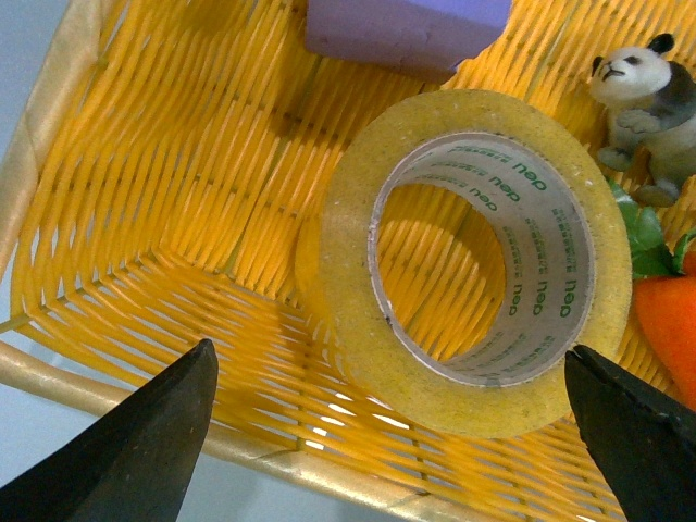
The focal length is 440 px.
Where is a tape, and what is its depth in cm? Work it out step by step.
Pixel: (480, 146)
Opposite edges: (332, 178), (616, 352)
Apparent span = √((616 − 332)² + (352 − 178)²) = 333 px
Actual span ≈ 10.9 cm
Distance from the camera = focal length × actual span ÷ apparent span = 440 × 10.9 ÷ 333 = 14.4 cm
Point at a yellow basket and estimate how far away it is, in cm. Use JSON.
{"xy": [182, 136], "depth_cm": 16.8}
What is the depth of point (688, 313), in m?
0.18
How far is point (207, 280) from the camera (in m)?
0.18
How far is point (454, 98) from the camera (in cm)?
14.0
